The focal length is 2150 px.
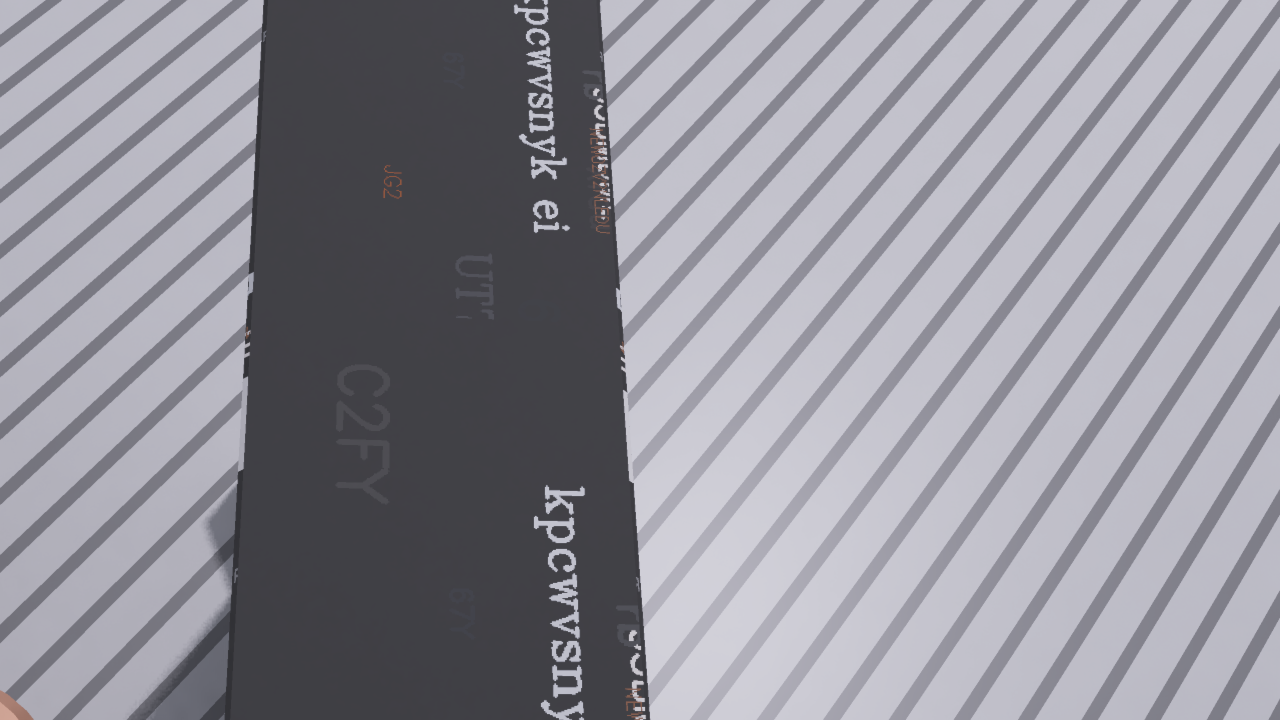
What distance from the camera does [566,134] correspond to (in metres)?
0.368

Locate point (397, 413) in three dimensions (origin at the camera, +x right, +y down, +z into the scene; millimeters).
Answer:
(-37, 8, 330)

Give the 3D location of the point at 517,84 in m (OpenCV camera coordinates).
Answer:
(-0.021, -0.048, 0.373)

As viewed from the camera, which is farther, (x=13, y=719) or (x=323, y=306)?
(x=13, y=719)

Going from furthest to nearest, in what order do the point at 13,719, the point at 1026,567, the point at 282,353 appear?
1. the point at 1026,567
2. the point at 13,719
3. the point at 282,353

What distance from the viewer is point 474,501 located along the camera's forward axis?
1.058 feet

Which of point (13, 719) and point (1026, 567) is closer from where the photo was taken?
point (13, 719)

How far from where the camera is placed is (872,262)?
2.487 feet

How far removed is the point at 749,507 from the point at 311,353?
0.371m

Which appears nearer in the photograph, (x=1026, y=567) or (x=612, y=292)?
(x=612, y=292)

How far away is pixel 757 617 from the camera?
2.190 feet

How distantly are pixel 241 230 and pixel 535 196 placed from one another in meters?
0.384

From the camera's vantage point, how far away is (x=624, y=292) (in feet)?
2.406

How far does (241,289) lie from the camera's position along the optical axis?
27.94 inches

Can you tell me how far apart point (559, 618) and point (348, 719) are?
3.4 centimetres

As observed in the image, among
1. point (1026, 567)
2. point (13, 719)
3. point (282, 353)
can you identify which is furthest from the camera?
point (1026, 567)

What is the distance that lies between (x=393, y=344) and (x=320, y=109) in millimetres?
50

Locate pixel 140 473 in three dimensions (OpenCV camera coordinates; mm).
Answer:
(-154, 35, 664)

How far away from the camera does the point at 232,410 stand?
68.2cm

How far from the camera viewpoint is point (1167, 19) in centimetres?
85.5

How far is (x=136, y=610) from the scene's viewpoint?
63.7 centimetres

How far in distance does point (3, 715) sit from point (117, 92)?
0.258 meters

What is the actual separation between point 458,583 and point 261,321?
0.055 m
